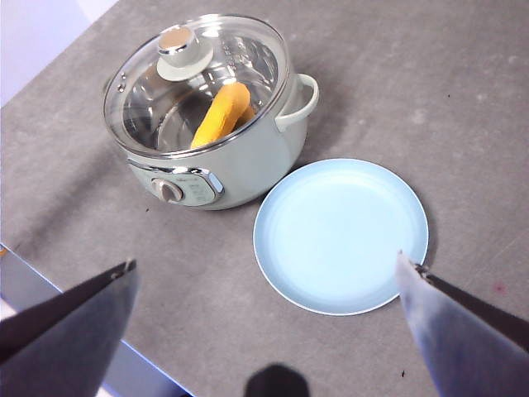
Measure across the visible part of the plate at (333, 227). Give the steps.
Actual size ≈ 19.7 cm
Opposite edges: (290, 301), (388, 170)
Size in pixels = √((388 − 290)² + (301 − 170)²) = 164 px
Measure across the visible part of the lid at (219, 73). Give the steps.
Actual size ≈ 23.4 cm
Opposite edges: (109, 128), (284, 41)
Size in pixels = √((284 − 109)² + (128 − 41)²) = 195 px
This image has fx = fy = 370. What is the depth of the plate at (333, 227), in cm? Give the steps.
Distance from the camera = focal length × actual size ÷ size in pixels = 370 × 19.7 ÷ 164 = 44.4 cm
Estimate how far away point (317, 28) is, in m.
0.661
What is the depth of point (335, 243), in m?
0.442
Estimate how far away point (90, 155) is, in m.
0.630
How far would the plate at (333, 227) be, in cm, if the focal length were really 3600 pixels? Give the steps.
Distance from the camera = focal length × actual size ÷ size in pixels = 3600 × 19.7 ÷ 164 = 432.4 cm
